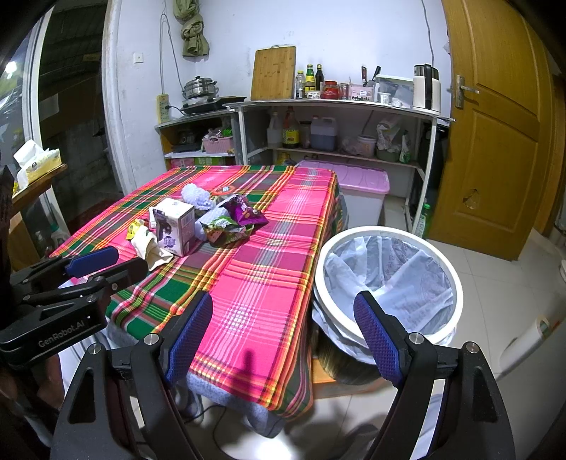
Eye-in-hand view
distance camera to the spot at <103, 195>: 2074 millimetres
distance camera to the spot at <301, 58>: 1088 millimetres
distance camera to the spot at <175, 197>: 487 millimetres
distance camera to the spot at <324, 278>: 308 millimetres
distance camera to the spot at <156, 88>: 1103 millimetres
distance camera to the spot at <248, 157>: 1216 millimetres
